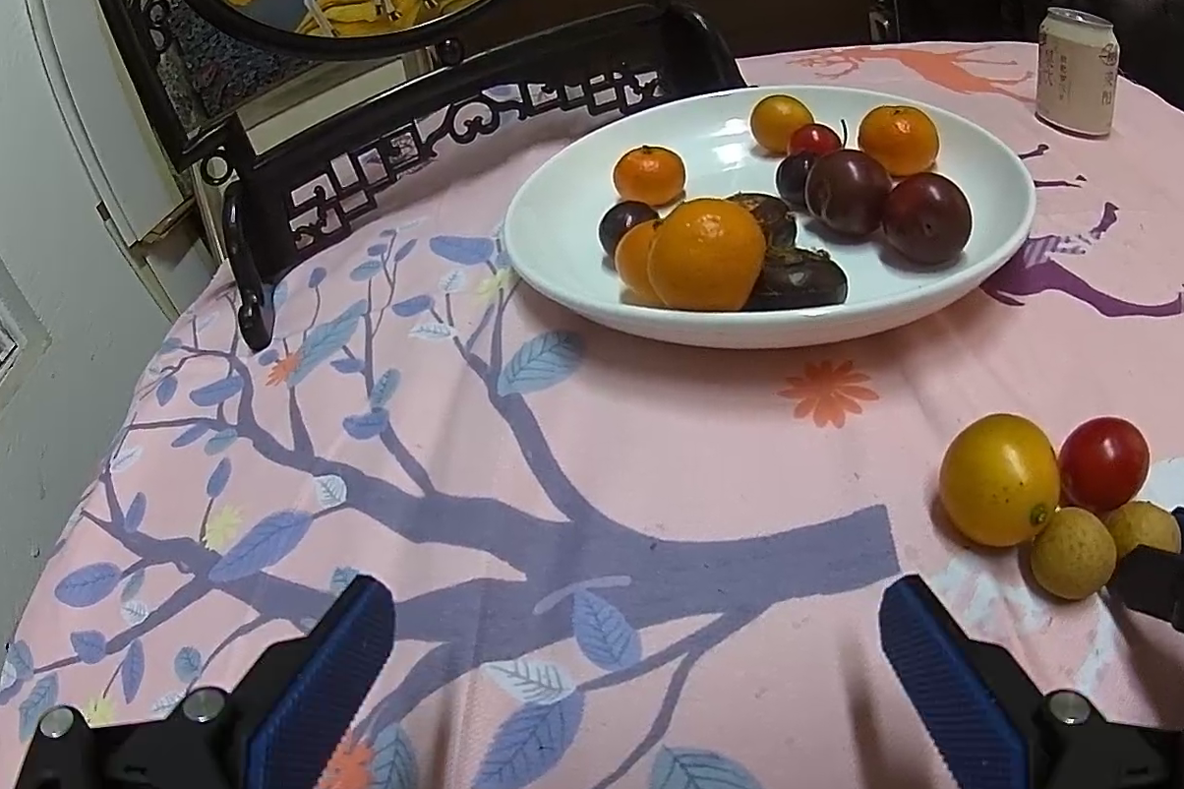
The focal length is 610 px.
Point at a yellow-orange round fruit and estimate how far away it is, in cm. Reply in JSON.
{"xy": [708, 251], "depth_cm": 18.4}
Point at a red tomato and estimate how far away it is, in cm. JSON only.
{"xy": [1101, 455], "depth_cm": 13.6}
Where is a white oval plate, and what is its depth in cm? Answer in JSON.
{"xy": [549, 228], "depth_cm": 29.3}
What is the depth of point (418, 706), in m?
0.151
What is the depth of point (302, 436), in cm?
25.3
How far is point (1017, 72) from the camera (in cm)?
42.0
